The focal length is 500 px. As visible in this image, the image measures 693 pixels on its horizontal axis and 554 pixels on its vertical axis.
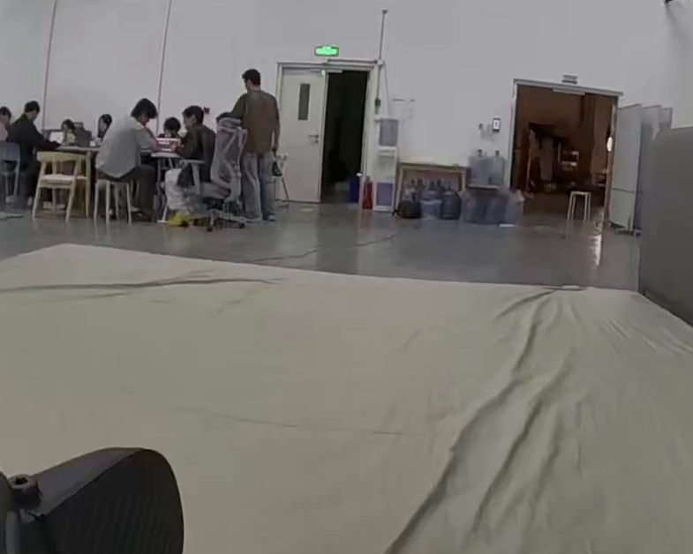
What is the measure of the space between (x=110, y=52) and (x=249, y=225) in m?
4.559

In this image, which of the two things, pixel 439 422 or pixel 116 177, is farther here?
pixel 116 177

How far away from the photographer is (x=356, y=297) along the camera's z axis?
4.180 feet

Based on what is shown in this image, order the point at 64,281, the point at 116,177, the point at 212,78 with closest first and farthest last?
the point at 64,281 → the point at 116,177 → the point at 212,78

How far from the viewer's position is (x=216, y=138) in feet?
15.762

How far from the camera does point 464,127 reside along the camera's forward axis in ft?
22.276

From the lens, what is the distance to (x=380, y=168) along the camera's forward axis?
22.918 ft

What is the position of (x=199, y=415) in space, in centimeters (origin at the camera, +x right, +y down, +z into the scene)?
(-21.2, 19.7, 68.8)

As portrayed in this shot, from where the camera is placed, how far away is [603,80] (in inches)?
247.78

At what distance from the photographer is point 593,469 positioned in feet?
1.802

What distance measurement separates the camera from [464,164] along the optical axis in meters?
6.889

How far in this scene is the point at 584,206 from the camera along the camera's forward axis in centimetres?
745.9

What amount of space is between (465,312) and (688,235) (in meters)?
0.595

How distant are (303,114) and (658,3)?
5.793 m

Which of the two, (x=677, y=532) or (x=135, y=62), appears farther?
(x=135, y=62)

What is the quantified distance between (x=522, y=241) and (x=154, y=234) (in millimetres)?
3854

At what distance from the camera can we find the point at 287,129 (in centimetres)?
728.2

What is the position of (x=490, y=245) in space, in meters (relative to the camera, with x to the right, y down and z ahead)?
(1.486, -0.314, 5.044)

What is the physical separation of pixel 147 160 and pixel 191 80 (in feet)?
8.831

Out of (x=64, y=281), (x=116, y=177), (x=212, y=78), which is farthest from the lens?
(x=212, y=78)

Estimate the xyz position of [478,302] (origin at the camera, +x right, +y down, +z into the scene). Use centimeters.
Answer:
(33.5, 6.8, 125.2)

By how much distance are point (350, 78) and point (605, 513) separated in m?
7.348

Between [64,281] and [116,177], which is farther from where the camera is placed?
[116,177]
